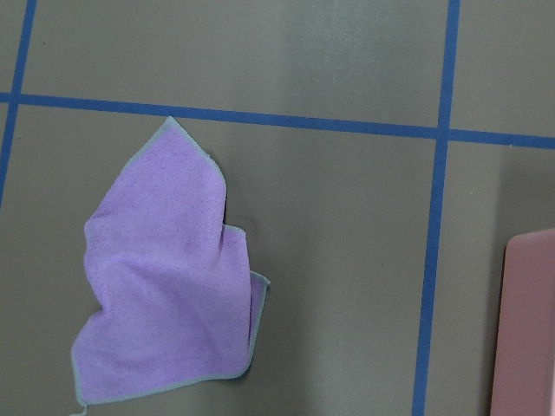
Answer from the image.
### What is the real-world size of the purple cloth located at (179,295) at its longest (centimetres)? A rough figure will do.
approximately 23 cm

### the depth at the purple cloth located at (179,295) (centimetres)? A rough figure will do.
approximately 33 cm

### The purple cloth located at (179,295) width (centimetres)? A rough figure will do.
approximately 14 cm

